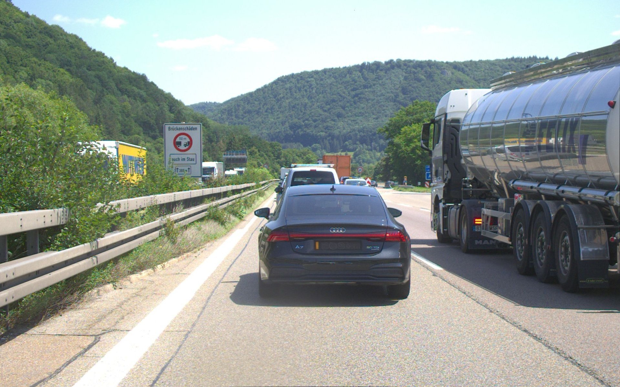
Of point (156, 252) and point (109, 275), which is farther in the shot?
point (156, 252)

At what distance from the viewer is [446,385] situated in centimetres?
810

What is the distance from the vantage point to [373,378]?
8.57m

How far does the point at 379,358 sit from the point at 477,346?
1.18m

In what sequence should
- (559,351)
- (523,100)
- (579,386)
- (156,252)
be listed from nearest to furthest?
1. (579,386)
2. (559,351)
3. (156,252)
4. (523,100)

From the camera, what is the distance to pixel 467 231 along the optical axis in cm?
2306

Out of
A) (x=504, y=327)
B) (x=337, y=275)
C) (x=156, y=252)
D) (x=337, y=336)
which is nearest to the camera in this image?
(x=337, y=336)

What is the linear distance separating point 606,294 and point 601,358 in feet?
13.7

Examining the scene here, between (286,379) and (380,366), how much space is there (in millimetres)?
890

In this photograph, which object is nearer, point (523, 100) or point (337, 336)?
point (337, 336)

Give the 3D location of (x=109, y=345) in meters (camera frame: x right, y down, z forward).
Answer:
(-1.80, 1.41, 10.03)

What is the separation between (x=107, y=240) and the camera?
13.6m

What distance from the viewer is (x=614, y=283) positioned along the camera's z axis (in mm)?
13382

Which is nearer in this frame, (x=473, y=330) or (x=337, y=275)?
(x=473, y=330)

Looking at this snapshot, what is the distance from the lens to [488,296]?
14.3 meters

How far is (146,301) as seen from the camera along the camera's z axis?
1373 centimetres

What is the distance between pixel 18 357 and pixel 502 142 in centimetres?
1226

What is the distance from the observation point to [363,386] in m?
8.15

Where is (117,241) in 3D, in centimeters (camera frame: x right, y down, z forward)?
(-244, 65, 1413)

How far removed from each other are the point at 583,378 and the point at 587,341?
194 centimetres

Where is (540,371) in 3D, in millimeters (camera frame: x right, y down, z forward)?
(1847, 1441, 8803)

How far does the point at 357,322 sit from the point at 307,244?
127cm

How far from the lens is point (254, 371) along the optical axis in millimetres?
8734
